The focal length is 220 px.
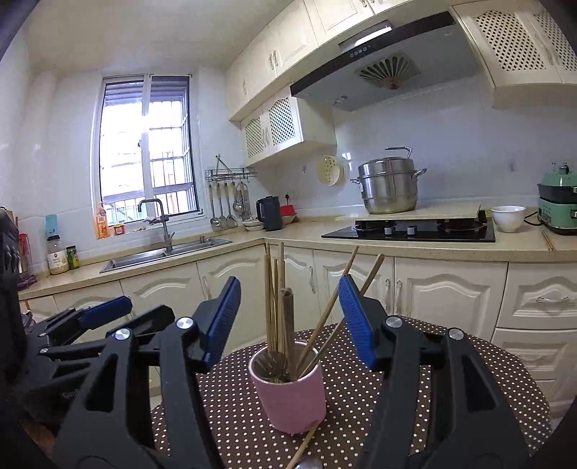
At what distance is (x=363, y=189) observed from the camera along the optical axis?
0.997m

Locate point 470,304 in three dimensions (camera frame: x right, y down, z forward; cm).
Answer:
(55.9, 25.2, 48.4)

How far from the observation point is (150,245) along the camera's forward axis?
1.391 meters

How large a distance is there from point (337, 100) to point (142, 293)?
1.504 metres

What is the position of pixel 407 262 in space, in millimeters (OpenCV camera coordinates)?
(391, 132, 660)

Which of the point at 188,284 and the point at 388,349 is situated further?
the point at 188,284

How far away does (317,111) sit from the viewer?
1.373m

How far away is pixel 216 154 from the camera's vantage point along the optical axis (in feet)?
5.700

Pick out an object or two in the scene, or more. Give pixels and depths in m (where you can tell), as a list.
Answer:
- black hob (408, 229): 0.746 m
- pink cup (292, 393): 0.178 m
- loose chopstick (303, 446)
- steel pot (388, 191): 0.905 m

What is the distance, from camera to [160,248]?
1443 mm

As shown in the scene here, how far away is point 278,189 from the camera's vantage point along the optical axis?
6.836ft

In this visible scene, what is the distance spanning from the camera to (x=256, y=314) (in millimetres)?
1298

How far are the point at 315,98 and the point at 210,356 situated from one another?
1.294 metres

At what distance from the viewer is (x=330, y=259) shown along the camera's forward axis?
94.1 cm

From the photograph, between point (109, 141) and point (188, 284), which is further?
point (109, 141)

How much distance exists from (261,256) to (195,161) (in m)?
1.001

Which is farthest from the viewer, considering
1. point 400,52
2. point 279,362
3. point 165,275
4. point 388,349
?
point 165,275

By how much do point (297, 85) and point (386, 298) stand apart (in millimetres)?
1062
